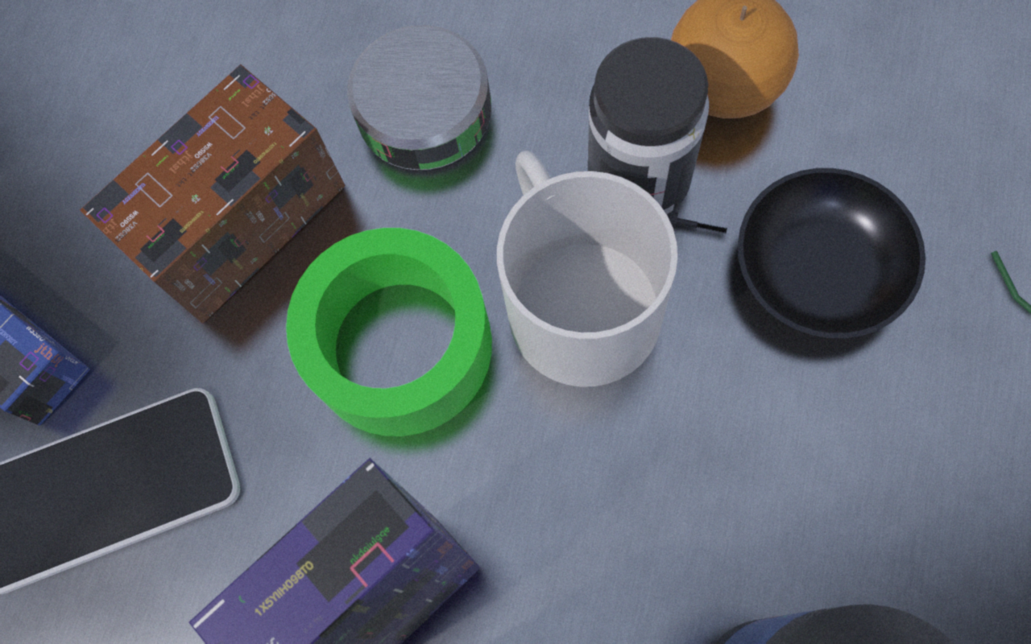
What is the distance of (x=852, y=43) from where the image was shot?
0.622 meters

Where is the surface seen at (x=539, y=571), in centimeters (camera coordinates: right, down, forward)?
(1.3, 13.4, 53.3)

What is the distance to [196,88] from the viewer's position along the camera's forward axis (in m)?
0.640

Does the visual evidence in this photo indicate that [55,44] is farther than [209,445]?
Yes

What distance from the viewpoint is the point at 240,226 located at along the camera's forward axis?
0.550 meters

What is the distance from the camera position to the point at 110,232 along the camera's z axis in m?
0.530

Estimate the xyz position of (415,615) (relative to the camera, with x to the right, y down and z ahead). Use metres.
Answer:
(-0.049, 0.144, 0.486)

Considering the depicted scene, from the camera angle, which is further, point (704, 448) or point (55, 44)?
point (55, 44)

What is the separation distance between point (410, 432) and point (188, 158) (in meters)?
0.194

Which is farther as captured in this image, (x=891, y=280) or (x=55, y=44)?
(x=55, y=44)

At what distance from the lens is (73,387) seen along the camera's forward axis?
58.0cm

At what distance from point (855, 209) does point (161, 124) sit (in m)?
0.432

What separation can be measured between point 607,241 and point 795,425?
0.148 metres

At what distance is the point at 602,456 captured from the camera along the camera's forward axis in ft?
1.805

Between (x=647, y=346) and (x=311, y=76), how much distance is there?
28.3 cm

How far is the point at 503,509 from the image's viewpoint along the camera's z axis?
21.43 inches

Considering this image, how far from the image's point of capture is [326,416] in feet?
1.859

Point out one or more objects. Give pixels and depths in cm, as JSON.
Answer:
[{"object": "bowl", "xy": [831, 253], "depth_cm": 57.5}]
